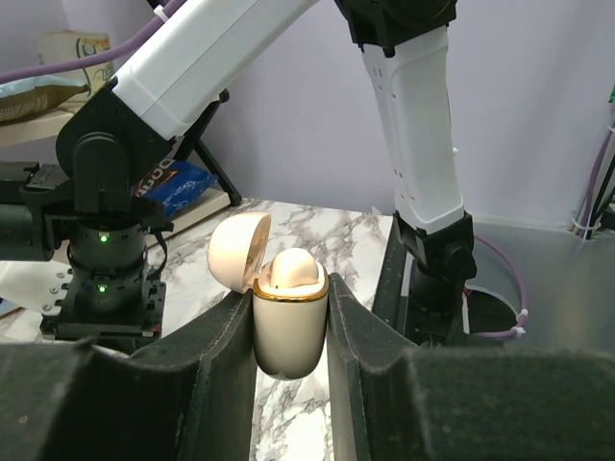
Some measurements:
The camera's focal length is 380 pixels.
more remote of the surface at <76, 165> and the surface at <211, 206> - The surface at <211, 206>.
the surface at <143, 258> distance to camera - 331 millimeters.
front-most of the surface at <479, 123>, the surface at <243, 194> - The surface at <479, 123>.
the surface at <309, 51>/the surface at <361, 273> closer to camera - The surface at <361, 273>.
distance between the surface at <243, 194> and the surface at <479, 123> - 505 millimeters.
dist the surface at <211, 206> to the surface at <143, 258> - 377 millimeters.
